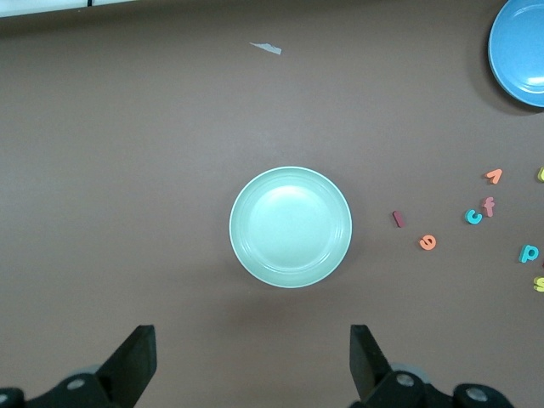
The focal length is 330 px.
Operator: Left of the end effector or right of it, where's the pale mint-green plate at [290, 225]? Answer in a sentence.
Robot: With the gripper as reference, the pale mint-green plate sits to the right.
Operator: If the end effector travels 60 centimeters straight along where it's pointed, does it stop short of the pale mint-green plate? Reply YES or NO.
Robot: NO
